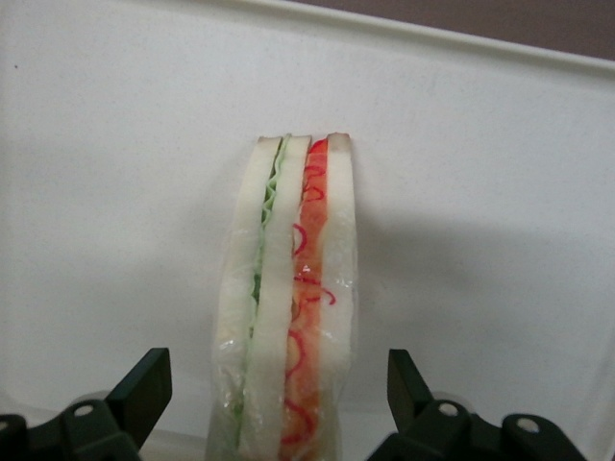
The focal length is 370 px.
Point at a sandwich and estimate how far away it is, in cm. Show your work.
Location: (288, 307)
Endpoints: (219, 293), (357, 303)
Span in the image = √((357 - 219)² + (303 - 293)²) = 138 px
Real span ≈ 4.9 cm
Depth = focal length · real span / span in the image = 370 · 4.9 / 138 = 13.1 cm
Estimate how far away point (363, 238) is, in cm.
20.1
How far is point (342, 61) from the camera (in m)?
0.182
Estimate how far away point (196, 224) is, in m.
0.203
